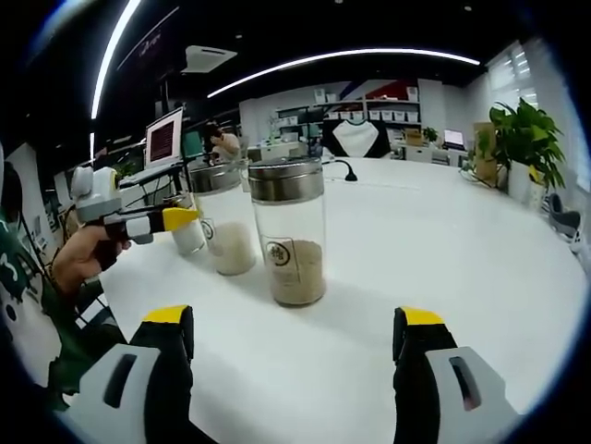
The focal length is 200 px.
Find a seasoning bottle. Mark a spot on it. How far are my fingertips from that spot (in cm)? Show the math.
Where the fingertips would meet: at (310, 301), depth: about 12.8 cm
Seasoning bottle: at (286, 185), depth: about 11.7 cm
Forward = object depth - fingertip depth = 11.7 - 12.8 = -1.1 cm
Right of the fingertips: about -1.6 cm
Down from the fingertips: about -7.7 cm
Total distance = sqrt(forward^2 + right^2 + down^2) = sqrt((-1.1)^2 + (-1.6)^2 + (-7.7)^2) = 7.9 cm
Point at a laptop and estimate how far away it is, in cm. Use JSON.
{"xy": [162, 134], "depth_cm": 67.8}
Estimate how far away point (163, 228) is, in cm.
20.4
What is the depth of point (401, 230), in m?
0.259
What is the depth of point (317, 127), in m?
3.729
